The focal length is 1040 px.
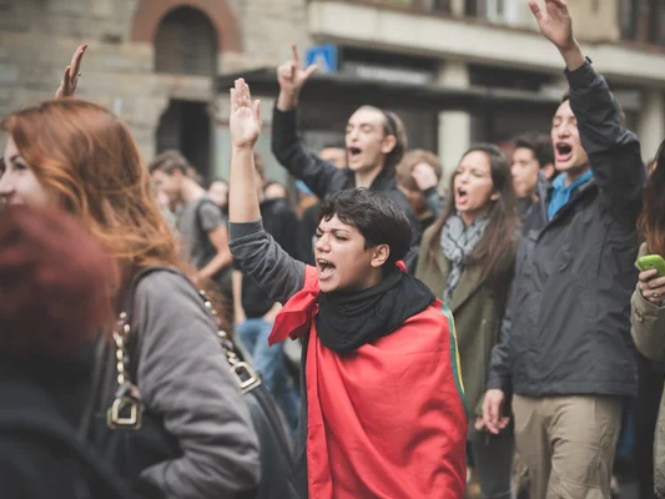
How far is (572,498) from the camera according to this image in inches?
173

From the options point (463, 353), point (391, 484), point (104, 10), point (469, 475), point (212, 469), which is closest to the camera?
point (212, 469)

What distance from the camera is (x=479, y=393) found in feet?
17.3

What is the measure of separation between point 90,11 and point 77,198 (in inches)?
562

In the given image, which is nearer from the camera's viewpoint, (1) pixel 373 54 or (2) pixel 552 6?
(2) pixel 552 6

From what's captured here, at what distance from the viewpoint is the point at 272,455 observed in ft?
8.60

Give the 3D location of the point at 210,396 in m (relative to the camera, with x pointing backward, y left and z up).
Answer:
(-2.35, 0.27, -0.33)

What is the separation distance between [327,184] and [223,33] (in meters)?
12.0

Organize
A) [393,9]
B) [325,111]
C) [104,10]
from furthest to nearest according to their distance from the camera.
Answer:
[393,9], [104,10], [325,111]

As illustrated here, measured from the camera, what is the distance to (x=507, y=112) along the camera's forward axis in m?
13.7

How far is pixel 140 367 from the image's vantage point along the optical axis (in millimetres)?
2378

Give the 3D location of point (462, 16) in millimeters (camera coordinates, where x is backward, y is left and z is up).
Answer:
(-22083, -2749, 4931)

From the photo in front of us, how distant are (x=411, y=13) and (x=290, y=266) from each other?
58.3 ft

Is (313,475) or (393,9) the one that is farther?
(393,9)

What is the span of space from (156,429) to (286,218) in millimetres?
5631

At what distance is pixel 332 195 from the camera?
151 inches

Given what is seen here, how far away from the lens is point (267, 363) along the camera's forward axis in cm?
807

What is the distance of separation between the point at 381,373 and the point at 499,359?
5.28ft

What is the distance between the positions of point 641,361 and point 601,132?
2.17 meters

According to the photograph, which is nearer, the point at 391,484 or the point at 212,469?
the point at 212,469

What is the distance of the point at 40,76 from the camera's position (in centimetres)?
1527

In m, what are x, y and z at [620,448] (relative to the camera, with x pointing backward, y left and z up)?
(-6.39, -1.77, -1.22)

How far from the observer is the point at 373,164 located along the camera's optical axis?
18.9ft
